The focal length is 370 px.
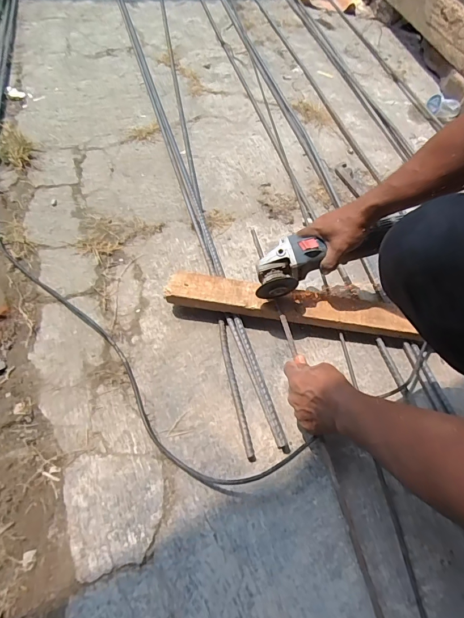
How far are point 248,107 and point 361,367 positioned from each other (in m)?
0.826

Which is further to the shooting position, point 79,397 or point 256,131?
point 256,131

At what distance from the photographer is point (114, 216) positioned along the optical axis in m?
0.811

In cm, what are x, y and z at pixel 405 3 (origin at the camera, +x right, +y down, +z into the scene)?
(63.9, -112.5, 124.4)

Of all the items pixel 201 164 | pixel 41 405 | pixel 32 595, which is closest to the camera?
pixel 32 595

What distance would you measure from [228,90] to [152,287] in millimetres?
758

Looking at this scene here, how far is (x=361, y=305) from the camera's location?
0.660 metres

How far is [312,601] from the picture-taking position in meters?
0.484

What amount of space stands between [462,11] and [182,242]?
1163 millimetres

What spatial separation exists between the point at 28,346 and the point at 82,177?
17.48 inches

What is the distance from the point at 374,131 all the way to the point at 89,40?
105.2cm

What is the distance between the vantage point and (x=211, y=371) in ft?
2.077

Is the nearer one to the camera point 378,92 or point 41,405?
point 41,405

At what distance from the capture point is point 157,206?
0.834 meters

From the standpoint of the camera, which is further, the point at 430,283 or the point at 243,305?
the point at 243,305

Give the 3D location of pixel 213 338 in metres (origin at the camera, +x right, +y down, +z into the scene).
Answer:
(-0.031, 0.050, 0.662)

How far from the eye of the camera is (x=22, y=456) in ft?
1.841

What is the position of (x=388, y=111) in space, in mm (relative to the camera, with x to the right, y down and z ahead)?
(494, -624, 1100)

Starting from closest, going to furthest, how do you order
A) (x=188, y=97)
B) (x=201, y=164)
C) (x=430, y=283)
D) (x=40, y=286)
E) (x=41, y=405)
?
(x=430, y=283) < (x=41, y=405) < (x=40, y=286) < (x=201, y=164) < (x=188, y=97)

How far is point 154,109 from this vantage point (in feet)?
3.396

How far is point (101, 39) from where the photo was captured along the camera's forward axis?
1.270m

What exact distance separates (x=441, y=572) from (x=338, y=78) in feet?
4.157

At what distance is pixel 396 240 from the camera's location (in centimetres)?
35.3
